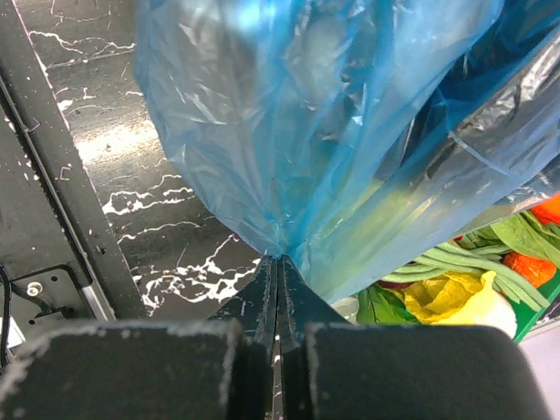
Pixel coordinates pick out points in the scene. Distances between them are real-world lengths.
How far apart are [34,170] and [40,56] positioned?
0.345ft

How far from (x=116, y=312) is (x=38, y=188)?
0.162m

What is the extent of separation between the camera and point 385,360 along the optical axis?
0.032 m

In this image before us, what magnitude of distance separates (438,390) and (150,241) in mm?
392

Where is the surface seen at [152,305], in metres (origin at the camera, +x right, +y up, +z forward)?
(-0.147, -0.111, 0.412)

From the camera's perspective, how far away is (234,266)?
16.55 inches

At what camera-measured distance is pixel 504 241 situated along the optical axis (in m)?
0.417

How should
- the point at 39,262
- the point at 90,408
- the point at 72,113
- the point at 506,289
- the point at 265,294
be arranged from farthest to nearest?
the point at 506,289 > the point at 39,262 > the point at 72,113 > the point at 265,294 > the point at 90,408

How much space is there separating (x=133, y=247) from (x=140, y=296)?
0.199 ft

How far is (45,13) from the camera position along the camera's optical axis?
310 millimetres

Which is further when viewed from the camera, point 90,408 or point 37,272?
point 37,272

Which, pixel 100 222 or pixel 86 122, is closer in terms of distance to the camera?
pixel 86 122

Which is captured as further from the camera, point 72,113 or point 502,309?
point 502,309

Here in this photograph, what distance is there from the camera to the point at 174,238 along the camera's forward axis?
1.293 feet

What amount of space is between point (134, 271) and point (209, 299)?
0.091 metres

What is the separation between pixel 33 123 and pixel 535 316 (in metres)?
0.638

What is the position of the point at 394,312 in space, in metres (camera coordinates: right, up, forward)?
(0.117, -0.106, 0.363)

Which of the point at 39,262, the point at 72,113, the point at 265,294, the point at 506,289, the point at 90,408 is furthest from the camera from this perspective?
the point at 506,289

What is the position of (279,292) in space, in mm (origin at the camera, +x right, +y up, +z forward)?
(0, -24, 102)

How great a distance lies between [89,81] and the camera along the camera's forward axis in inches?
13.10

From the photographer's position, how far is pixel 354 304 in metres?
0.402

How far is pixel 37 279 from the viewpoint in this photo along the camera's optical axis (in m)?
0.365

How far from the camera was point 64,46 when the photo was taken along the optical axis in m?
0.320
